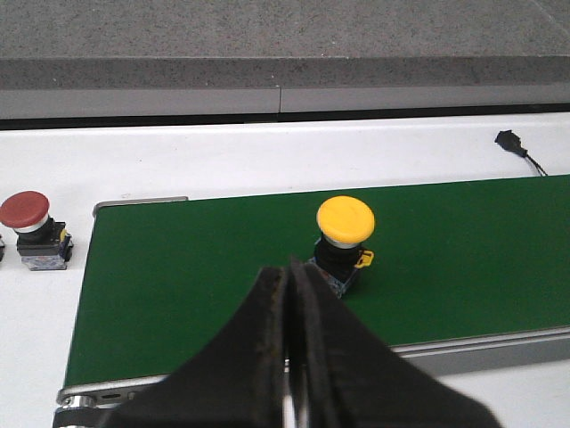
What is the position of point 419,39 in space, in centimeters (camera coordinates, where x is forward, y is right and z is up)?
(54.2, 16.4, 19.0)

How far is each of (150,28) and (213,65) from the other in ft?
0.315

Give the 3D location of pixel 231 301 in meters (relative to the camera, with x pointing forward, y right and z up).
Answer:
(0.322, -0.040, -0.079)

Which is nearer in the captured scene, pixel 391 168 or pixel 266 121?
pixel 391 168

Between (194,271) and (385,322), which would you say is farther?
(194,271)

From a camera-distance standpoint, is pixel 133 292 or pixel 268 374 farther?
pixel 133 292

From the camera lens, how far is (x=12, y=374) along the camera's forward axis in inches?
13.58

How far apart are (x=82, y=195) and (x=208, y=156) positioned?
14.4cm

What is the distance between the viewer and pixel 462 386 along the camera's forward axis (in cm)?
35.8

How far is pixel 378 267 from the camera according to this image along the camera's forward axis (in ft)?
1.143

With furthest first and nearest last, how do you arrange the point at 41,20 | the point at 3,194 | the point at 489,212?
1. the point at 41,20
2. the point at 3,194
3. the point at 489,212

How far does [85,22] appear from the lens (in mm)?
524

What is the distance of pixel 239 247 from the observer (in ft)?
1.165

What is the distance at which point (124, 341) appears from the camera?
300 mm

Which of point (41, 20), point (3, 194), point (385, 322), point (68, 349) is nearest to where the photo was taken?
point (385, 322)

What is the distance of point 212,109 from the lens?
55.8cm

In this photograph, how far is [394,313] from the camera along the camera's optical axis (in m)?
0.322

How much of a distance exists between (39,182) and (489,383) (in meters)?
0.482

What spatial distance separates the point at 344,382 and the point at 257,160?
0.464m

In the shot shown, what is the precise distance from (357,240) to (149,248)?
0.566 feet

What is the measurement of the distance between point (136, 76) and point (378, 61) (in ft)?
0.917

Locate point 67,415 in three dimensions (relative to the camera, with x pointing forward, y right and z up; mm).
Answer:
(264, -131, -133)

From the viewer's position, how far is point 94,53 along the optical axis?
0.484m
